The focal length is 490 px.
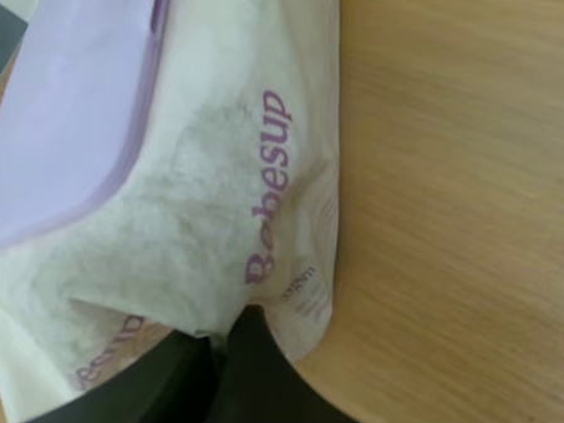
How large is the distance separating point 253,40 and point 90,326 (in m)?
0.092

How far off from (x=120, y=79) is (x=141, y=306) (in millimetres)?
67

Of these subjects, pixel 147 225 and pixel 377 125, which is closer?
pixel 147 225

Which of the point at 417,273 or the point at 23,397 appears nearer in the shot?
the point at 23,397

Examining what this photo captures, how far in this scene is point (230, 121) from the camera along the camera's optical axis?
133mm

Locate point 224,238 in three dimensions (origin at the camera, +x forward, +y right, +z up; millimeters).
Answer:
(123, -14, -7)

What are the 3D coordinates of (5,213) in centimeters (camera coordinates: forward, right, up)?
(14.3, -8.1, -0.1)

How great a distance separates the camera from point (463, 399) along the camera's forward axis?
145 mm

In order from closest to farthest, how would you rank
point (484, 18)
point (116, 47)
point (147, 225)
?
point (147, 225), point (116, 47), point (484, 18)

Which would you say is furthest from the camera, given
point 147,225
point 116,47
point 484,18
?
point 484,18

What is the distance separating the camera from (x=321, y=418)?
0.069m

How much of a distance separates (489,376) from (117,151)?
0.128 m

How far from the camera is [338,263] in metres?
0.175

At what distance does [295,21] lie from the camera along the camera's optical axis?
0.514 ft

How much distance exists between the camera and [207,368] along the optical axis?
0.348 ft

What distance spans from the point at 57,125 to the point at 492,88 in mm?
144

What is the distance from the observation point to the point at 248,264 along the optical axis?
124 millimetres

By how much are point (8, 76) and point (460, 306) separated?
285mm

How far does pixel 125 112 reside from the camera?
136 millimetres

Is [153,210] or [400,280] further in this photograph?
[400,280]

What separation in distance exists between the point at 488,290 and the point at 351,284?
4.5 cm

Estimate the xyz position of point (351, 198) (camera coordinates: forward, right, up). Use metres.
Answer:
(0.181, 0.026, 0.005)

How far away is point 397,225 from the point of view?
170 mm
